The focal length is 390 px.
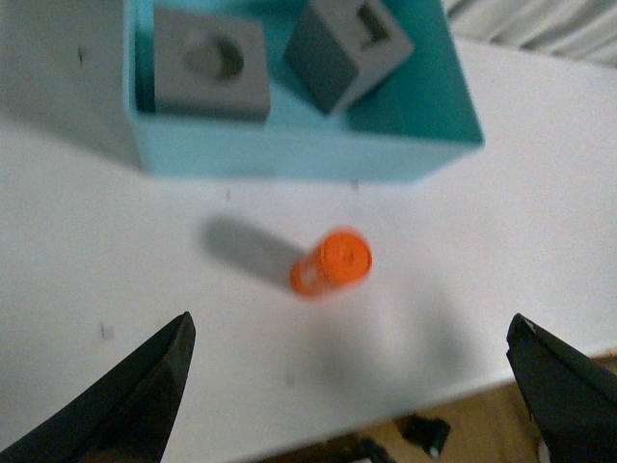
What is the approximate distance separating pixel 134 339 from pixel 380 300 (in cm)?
21.7

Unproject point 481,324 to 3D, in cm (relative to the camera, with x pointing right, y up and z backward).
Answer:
(18.4, -9.3, -40.6)

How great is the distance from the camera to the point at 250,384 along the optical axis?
0.310m

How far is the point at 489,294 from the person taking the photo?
42.2 cm

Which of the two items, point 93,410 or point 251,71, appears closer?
point 93,410

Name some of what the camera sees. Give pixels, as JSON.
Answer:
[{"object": "wood-coloured floor", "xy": [482, 428]}]

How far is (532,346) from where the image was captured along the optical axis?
0.293ft

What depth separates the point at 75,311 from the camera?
288 mm

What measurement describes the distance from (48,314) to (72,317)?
0.016m

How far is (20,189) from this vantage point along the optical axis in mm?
302

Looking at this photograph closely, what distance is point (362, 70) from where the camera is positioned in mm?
348

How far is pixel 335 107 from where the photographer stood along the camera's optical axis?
39.4 centimetres

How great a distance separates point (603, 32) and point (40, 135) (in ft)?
2.373

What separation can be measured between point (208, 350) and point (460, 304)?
0.259 meters

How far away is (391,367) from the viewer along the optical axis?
35.4cm

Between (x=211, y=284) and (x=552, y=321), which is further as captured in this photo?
(x=552, y=321)

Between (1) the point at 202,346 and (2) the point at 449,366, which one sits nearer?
(1) the point at 202,346

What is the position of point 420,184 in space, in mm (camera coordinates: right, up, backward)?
(126, 59, -430)
